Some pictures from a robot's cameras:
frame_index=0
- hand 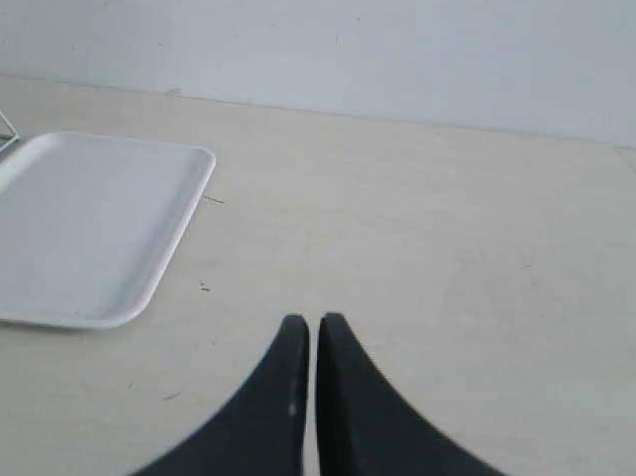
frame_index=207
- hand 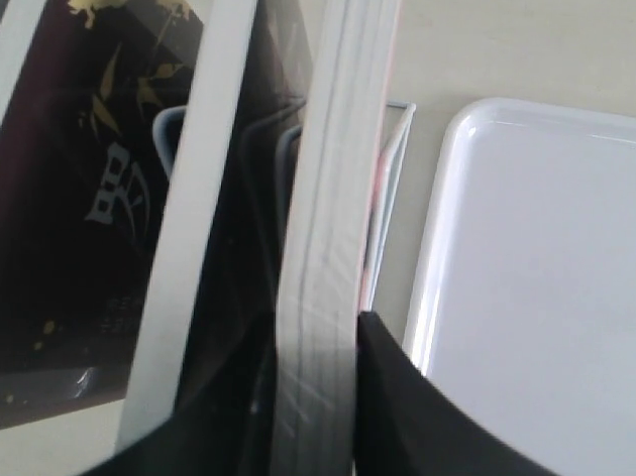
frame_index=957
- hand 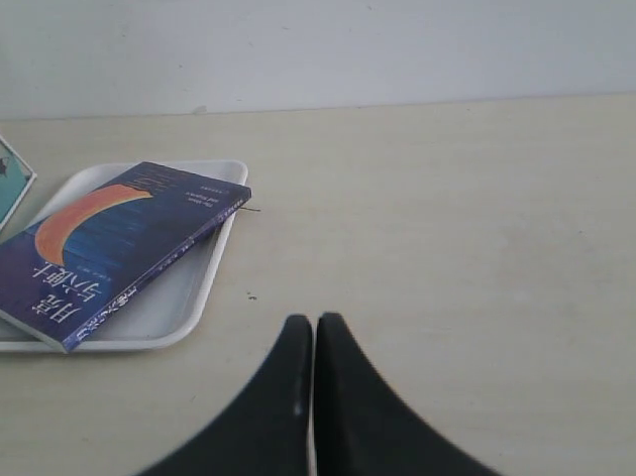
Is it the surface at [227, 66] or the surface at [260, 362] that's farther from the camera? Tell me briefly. The farther one is the surface at [227, 66].
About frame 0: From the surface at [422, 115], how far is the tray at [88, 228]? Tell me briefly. About 17.0 in.
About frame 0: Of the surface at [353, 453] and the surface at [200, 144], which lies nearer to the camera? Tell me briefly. Looks like the surface at [353, 453].
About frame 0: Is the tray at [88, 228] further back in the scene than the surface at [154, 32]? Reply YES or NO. NO
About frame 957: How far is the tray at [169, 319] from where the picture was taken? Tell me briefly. Estimated at 14.7 in.
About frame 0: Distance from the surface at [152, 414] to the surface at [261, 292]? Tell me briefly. Looks like 4.6 in.
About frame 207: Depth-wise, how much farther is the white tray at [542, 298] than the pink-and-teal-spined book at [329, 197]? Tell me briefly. 7.9 in farther.
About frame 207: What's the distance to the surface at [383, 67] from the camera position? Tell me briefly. It's 3.7 in away.
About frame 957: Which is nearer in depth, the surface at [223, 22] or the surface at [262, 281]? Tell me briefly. The surface at [262, 281] is closer to the camera.
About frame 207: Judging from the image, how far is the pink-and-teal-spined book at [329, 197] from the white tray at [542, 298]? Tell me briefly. 9.6 in
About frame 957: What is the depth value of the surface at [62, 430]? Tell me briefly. Somewhere near 12.1 in.
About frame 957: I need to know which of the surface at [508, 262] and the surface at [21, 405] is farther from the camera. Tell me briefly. The surface at [508, 262] is farther.
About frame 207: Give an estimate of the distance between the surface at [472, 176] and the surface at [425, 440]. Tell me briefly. Looks like 10.5 in.
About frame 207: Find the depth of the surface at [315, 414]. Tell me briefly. Depth: 3.5 in.
